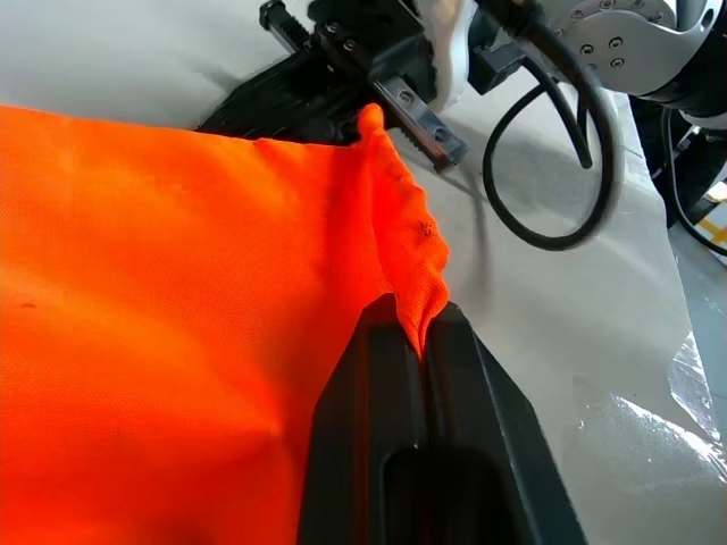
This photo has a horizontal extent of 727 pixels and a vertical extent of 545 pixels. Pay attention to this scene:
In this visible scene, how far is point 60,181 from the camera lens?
0.112m

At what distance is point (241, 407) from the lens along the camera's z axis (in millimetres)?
88

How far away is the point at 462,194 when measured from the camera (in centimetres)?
23.3

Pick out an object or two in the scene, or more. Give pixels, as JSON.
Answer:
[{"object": "looped black cable", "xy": [557, 170]}]

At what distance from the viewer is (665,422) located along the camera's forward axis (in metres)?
0.177

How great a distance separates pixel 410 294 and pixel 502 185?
0.645 feet

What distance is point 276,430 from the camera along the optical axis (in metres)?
0.087

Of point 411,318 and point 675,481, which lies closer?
point 411,318

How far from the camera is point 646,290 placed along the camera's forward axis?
9.32 inches

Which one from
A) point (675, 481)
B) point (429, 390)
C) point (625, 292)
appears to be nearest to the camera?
point (429, 390)

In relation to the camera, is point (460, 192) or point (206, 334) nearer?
point (206, 334)

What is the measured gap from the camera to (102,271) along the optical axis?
0.103m

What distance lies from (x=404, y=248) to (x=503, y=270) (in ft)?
0.419

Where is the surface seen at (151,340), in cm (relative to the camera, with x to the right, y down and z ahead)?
(-4.5, 1.4, 9.5)

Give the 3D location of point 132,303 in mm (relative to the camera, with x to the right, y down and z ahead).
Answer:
(-52, 6, 100)

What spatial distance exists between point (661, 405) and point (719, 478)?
30 mm

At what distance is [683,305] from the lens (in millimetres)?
233

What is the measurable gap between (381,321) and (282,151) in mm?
77
